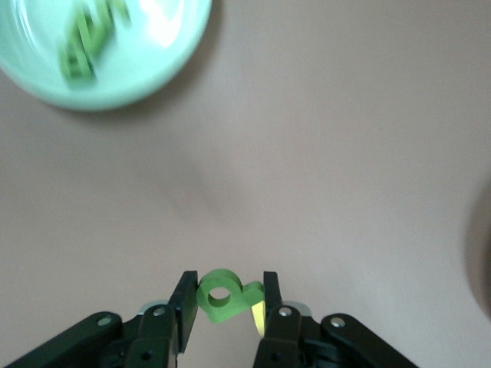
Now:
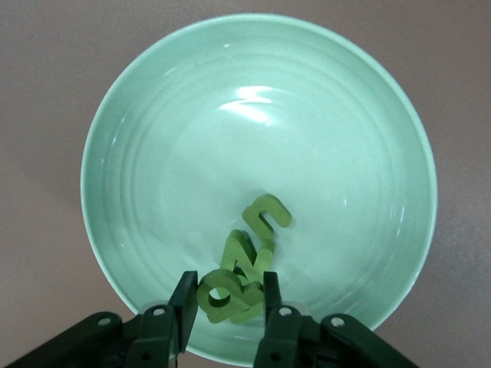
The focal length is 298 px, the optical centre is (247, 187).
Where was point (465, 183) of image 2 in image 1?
[246, 28]
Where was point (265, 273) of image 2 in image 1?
on the gripper
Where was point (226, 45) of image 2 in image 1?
out of view
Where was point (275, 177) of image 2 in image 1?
out of view
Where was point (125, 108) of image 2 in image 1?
out of view
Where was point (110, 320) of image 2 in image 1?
on the gripper
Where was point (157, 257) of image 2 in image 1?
[21, 25]
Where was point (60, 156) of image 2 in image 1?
out of view
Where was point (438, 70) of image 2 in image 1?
out of view
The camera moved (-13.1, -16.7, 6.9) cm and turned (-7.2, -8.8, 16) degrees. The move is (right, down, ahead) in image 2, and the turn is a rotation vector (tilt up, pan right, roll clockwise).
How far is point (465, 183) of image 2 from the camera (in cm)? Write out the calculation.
Match in image 1: (246, 28)
Lens distortion: small
Without the rotation = (246, 28) rotated by (7.2, 8.8, -16) degrees = (240, -23)
Disparity in x = 240 - 465 = -225 px
Pixels from centre = 240 - 247 = -7 px
Depth = (focal length × move right - pixels from centre × move ahead) / disparity = (298 × (-13.1) - (-7) × 6.9) / (-225) = (-3903.8 - (-48.3)) / (-225) = -3855.5 / (-225) = 17.1 cm
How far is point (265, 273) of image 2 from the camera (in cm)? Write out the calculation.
Match in image 1: it moves with the camera, so can't triangulate
Estimated depth ≈ 15.8 cm
